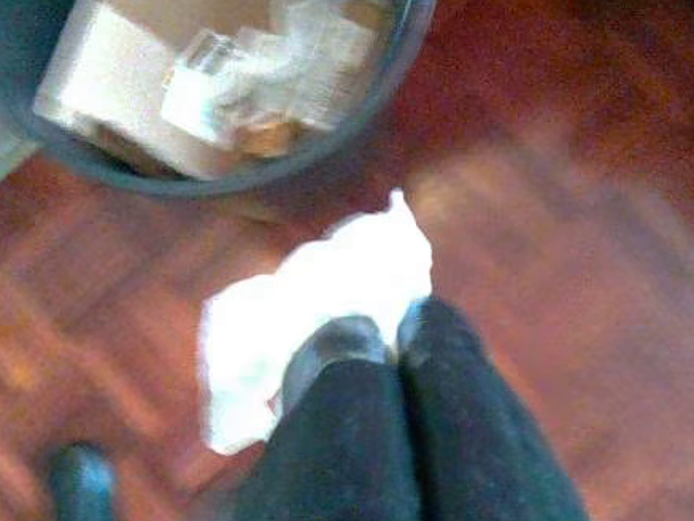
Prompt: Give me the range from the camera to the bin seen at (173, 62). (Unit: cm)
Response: 49.1 centimeters or so.

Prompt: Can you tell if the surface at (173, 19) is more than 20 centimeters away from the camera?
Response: Yes

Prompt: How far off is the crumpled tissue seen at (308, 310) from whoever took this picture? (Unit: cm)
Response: The camera is 9.6 centimeters from the crumpled tissue seen at (308, 310).

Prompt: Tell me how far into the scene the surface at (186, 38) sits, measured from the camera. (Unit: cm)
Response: 48.9 centimeters or so.

